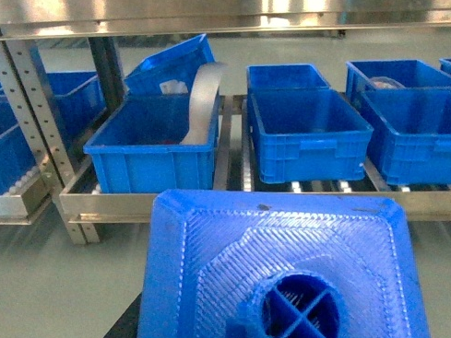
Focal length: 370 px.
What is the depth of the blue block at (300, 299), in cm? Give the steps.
True size ≈ 5.0 cm
Endpoints: (142, 299), (421, 299)
Size in the image = 421 - 142 = 279 px
Depth = focal length · true size / size in the image = 370 · 5.0 / 279 = 6.6 cm
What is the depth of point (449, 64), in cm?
164.7
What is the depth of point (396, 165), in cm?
106.5
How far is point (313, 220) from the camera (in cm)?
6.9
